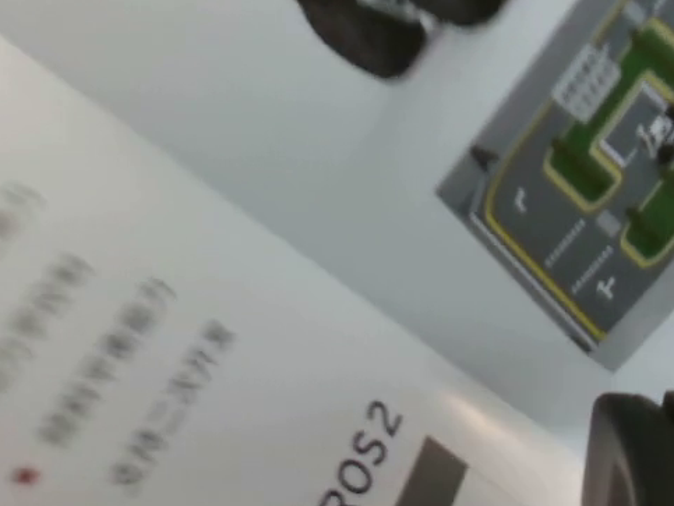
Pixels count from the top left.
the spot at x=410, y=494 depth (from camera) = 0.137 m.
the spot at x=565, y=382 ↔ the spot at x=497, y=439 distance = 0.017 m.
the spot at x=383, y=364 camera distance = 0.139 m.
